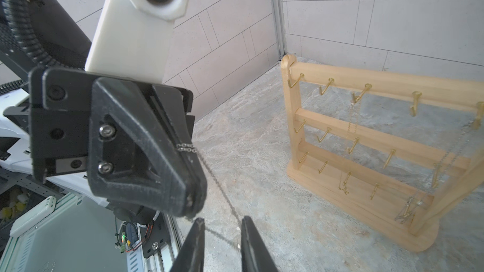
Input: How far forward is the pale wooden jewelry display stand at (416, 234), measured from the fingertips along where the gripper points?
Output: 0.123 metres more.
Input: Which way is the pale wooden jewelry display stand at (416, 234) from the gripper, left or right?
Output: Right for the pale wooden jewelry display stand at (416, 234).
